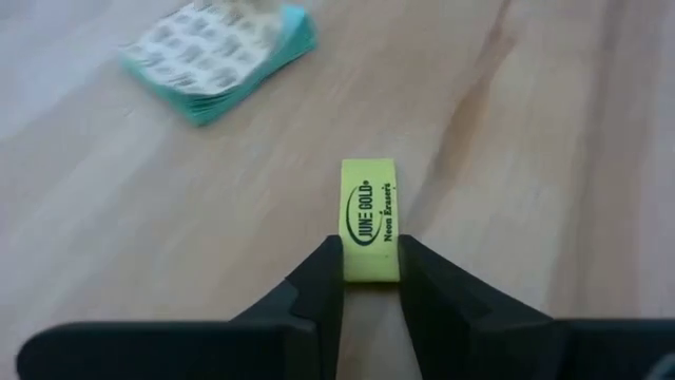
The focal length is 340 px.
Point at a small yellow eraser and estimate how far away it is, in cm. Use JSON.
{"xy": [369, 210], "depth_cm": 11.6}
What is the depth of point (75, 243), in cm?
13.0
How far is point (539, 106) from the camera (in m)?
0.141
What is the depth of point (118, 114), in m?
0.167
